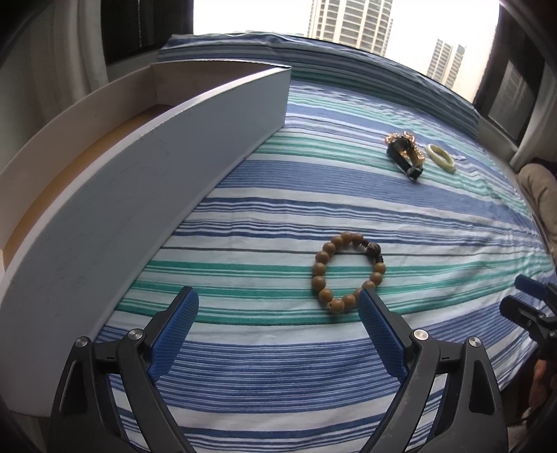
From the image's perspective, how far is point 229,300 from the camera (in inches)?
6.01

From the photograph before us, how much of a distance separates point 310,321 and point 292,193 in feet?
0.428

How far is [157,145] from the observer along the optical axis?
0.398 feet

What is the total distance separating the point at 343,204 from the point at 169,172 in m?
0.172

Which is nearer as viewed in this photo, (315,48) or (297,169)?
(297,169)

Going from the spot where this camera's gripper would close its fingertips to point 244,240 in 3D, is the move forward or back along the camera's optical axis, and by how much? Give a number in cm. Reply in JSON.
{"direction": "forward", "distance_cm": 5.5}

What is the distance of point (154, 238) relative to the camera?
0.161 m

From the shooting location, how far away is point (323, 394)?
116 millimetres

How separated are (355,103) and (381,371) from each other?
53.8cm

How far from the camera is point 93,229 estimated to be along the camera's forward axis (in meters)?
0.096

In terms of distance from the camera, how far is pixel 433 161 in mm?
324

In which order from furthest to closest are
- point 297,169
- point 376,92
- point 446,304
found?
1. point 376,92
2. point 297,169
3. point 446,304

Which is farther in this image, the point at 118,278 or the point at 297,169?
the point at 297,169

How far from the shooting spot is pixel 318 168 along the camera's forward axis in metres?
0.257

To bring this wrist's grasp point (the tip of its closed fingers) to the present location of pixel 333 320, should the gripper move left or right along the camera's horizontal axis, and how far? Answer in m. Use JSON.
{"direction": "right", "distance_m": 0.043}

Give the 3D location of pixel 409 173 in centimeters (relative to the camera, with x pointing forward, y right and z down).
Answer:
(26.9, 19.8, -8.5)

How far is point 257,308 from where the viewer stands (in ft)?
0.497

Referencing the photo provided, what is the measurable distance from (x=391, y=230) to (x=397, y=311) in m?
0.089

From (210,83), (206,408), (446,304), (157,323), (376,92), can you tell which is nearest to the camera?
(157,323)

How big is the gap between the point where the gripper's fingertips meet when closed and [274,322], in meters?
0.035

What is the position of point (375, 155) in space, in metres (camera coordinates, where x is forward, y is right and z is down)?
(0.293, 0.153, -0.116)

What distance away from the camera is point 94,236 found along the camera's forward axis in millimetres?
99

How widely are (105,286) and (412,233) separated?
0.299 meters

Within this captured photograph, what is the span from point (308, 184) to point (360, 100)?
407mm

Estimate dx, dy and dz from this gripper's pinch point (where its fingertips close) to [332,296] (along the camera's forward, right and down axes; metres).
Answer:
(0.024, 0.043, 0.015)

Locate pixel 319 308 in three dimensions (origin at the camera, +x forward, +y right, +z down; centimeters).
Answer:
(15.5, 3.3, 5.9)

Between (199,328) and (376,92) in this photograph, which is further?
(376,92)
